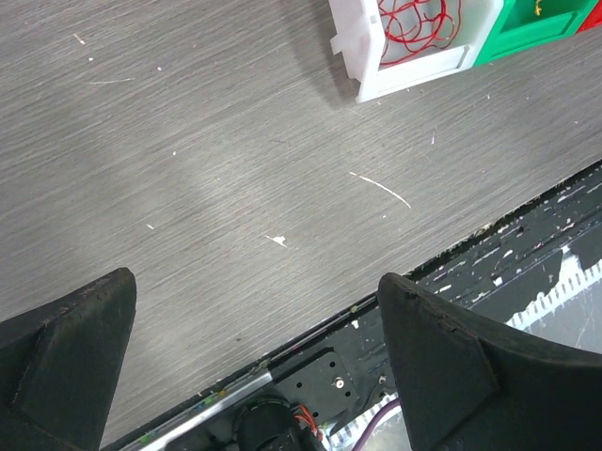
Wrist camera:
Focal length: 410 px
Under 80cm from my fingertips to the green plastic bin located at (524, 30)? Yes.
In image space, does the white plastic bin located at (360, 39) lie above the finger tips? Yes.
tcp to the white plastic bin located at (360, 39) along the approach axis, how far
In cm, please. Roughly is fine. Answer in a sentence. The approach depth from the fingertips to the white plastic bin located at (360, 39) is about 25cm.
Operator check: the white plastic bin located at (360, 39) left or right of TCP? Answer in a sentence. With the gripper as reference, the white plastic bin located at (360, 39) sits to the right.
